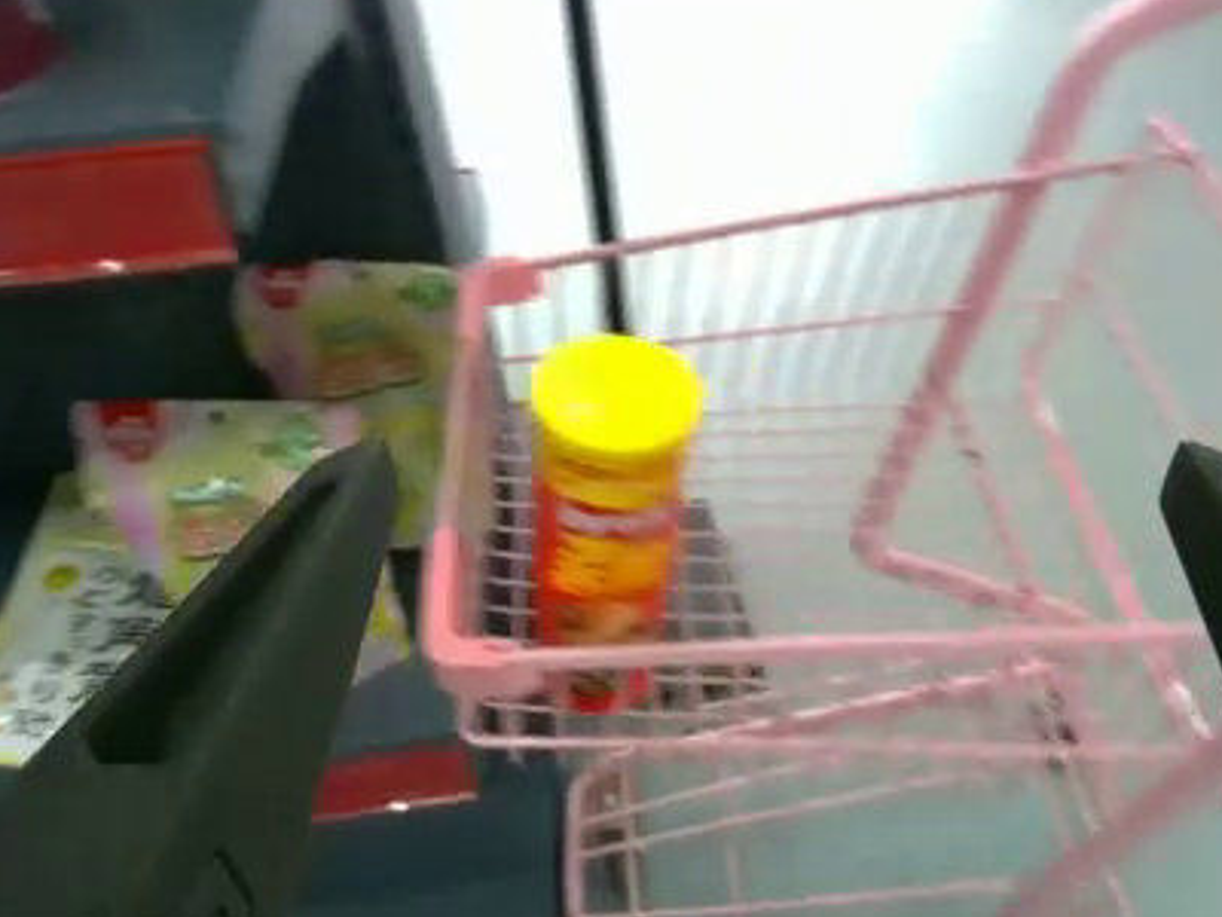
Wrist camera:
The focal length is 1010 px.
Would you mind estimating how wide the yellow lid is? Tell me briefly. About 7.1cm, judging by the image.
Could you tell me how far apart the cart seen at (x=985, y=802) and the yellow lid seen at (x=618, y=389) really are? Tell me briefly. I'd say 91.0cm.
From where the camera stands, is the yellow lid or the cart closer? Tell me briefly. The yellow lid is closer.
